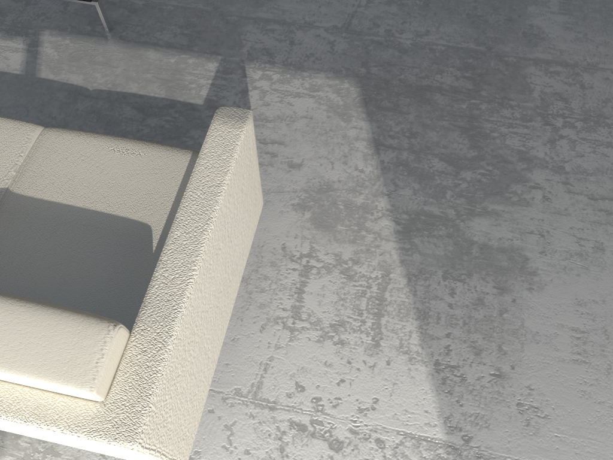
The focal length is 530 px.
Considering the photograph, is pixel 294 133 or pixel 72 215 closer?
pixel 72 215

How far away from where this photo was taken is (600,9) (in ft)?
7.76

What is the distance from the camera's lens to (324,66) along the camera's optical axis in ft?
7.18

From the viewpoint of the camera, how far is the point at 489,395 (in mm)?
1546

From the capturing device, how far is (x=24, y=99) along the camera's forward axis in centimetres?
209

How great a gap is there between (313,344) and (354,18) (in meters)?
1.48

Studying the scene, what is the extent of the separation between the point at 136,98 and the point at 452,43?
1.33 meters

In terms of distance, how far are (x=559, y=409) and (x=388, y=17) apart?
1699 millimetres

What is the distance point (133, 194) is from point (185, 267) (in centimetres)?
43

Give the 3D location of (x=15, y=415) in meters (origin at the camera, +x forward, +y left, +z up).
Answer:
(0.95, 0.52, -0.33)

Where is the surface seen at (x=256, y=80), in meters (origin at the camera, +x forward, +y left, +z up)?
(2.15, 0.20, 0.60)

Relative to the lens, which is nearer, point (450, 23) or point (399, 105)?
point (399, 105)

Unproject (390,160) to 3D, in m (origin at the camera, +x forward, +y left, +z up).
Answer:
(1.96, -0.31, 0.25)

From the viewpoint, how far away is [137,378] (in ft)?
3.22

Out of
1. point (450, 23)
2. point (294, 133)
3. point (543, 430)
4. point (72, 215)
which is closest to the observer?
point (72, 215)

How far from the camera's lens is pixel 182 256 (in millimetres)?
1104

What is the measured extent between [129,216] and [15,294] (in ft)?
1.06

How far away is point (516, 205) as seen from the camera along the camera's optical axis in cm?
186

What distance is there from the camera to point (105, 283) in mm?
1301

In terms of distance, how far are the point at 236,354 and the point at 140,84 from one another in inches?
47.0

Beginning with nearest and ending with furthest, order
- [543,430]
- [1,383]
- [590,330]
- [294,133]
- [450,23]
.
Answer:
[1,383]
[543,430]
[590,330]
[294,133]
[450,23]

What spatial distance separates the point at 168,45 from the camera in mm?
2245

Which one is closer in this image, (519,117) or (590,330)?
(590,330)
